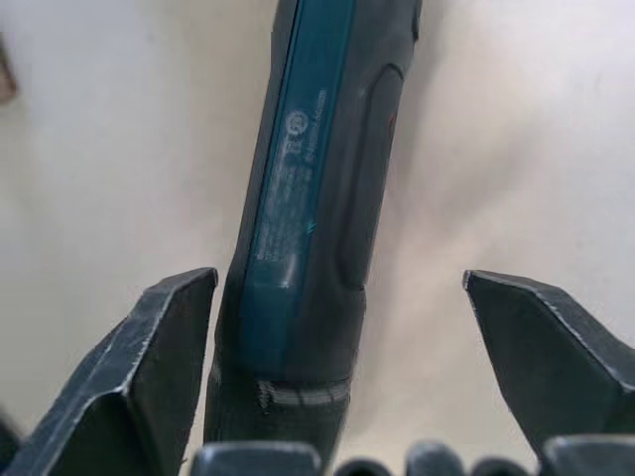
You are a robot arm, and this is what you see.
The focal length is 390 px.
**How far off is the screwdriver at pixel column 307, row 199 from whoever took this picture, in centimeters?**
8.2 centimetres, roughly.

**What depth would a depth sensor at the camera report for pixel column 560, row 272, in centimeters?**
Looks like 11.5 centimetres.

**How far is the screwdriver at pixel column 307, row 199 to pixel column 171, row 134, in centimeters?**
7.2 centimetres or so.

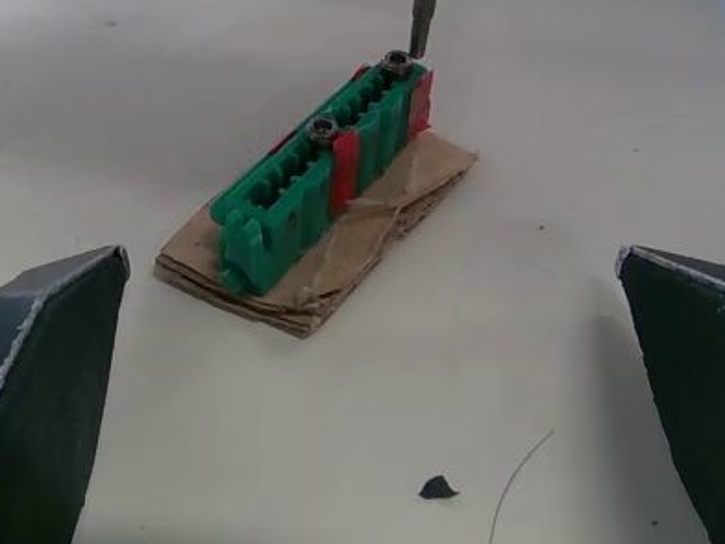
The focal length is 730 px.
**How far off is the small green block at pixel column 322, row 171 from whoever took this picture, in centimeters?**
10.5 centimetres, roughly.

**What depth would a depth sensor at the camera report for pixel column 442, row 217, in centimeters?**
Looks like 12.2 centimetres.

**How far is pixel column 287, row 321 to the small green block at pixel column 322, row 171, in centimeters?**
2.2 centimetres or so.

